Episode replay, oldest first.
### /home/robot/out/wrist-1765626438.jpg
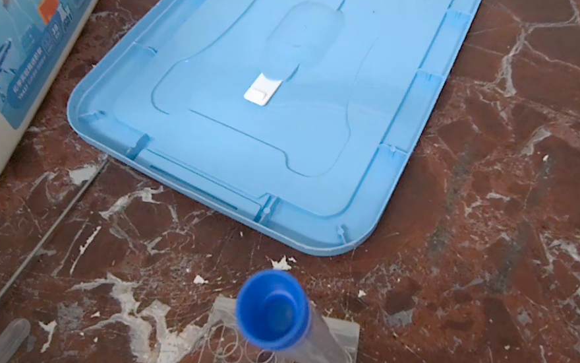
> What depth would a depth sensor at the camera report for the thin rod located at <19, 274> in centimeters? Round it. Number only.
29
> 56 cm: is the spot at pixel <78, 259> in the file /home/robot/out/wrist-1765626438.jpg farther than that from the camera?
No
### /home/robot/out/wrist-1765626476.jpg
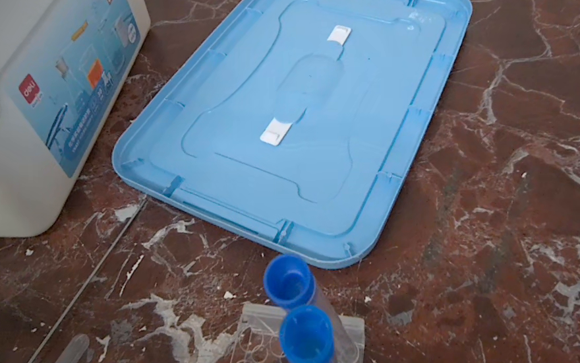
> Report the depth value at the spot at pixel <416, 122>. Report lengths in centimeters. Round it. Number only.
38
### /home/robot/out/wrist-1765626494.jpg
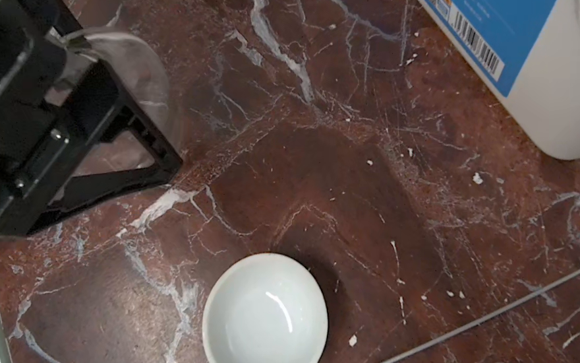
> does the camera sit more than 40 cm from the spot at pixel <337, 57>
No
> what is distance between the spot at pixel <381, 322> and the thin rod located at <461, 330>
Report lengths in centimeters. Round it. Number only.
4
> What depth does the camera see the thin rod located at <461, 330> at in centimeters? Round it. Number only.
23
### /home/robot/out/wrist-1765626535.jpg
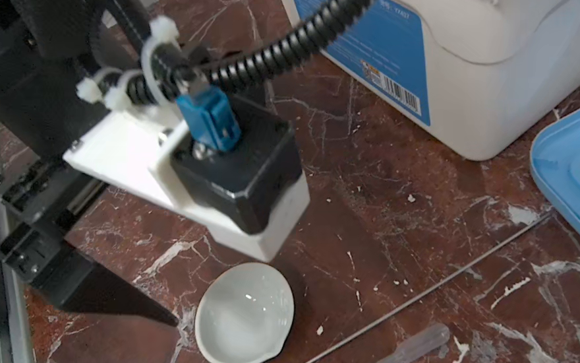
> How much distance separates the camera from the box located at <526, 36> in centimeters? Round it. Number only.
24
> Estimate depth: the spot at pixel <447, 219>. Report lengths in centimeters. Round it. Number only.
32
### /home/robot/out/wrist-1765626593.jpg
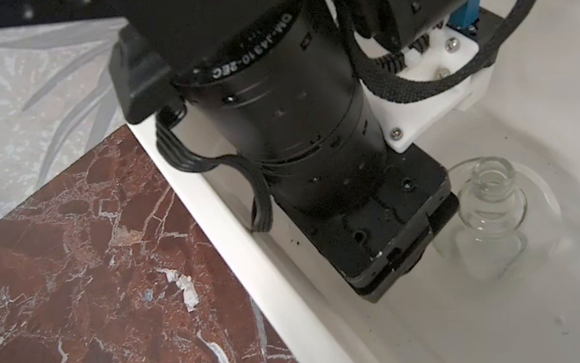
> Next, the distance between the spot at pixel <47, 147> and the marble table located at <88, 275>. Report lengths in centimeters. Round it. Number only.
21
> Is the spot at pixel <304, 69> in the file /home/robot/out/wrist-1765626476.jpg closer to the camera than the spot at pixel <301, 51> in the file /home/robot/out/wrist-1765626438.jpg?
No
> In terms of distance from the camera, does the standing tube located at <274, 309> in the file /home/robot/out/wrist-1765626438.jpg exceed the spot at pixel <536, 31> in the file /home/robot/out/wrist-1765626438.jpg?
No
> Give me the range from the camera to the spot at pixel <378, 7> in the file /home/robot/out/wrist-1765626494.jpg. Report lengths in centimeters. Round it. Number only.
30
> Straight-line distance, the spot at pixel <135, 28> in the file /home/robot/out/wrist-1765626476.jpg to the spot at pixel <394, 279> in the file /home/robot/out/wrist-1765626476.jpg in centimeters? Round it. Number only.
36
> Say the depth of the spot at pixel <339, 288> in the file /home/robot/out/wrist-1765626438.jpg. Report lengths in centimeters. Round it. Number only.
27
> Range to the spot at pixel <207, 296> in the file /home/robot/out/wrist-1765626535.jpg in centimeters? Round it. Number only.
31
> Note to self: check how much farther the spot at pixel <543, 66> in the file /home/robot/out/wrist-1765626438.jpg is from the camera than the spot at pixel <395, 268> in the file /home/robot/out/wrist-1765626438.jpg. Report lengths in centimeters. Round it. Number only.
7
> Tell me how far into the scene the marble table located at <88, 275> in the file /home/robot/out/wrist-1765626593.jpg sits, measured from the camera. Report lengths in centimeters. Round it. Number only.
42
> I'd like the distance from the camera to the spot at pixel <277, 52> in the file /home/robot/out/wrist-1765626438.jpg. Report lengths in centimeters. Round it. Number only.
36
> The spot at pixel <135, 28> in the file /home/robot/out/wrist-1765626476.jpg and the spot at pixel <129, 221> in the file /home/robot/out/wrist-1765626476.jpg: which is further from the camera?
spot at pixel <135, 28> in the file /home/robot/out/wrist-1765626476.jpg
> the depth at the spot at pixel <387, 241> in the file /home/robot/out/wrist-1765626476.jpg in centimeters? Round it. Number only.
33
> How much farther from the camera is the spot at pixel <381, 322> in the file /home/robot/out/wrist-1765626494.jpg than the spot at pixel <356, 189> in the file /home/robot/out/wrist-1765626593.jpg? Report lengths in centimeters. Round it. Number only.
6
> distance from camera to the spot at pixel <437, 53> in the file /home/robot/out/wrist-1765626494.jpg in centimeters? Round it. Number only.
29
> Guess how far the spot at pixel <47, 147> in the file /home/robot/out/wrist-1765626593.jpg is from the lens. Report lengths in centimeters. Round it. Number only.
55
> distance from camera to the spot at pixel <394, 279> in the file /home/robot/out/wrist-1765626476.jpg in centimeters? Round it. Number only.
31
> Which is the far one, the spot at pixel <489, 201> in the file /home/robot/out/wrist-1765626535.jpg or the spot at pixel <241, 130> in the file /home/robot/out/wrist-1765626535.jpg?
spot at pixel <489, 201> in the file /home/robot/out/wrist-1765626535.jpg
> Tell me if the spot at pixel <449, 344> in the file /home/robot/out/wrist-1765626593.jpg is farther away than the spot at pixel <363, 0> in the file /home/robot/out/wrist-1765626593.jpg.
Yes
